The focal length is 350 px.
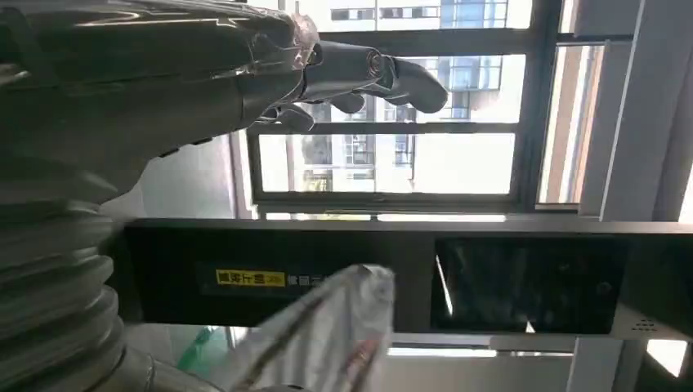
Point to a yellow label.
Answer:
[250, 278]

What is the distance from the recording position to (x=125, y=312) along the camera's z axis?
0.373 meters
